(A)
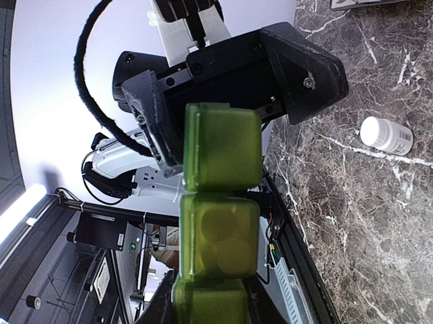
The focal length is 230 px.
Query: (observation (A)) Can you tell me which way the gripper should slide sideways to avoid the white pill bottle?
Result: left
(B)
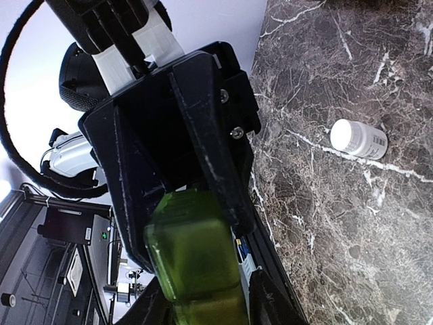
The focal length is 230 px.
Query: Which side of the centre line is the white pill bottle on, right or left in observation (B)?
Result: right
